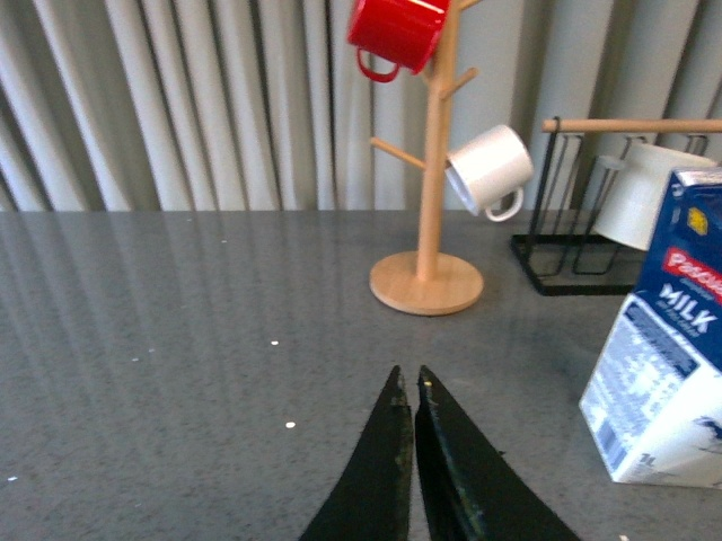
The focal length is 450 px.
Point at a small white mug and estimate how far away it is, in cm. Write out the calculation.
Location: (490, 169)
Endpoints: (460, 197), (528, 156)
Size in the image = √((528 - 460)² + (197 - 156)²) = 79 px
Physical size ≈ 7.8 cm
Distance from the camera = focal length · physical size / size in the image = 450 · 7.8 / 79 = 44.4 cm
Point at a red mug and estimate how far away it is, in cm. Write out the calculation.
Location: (395, 34)
Endpoints: (348, 41), (438, 41)
Size in the image = 438 - 348 = 90 px
Physical size ≈ 7.3 cm
Distance from the camera = focal length · physical size / size in the image = 450 · 7.3 / 90 = 36.5 cm
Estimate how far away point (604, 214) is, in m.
0.47
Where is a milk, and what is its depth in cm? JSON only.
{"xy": [668, 337], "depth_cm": 26.7}
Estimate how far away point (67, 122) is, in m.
0.66
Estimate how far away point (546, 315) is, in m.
0.47
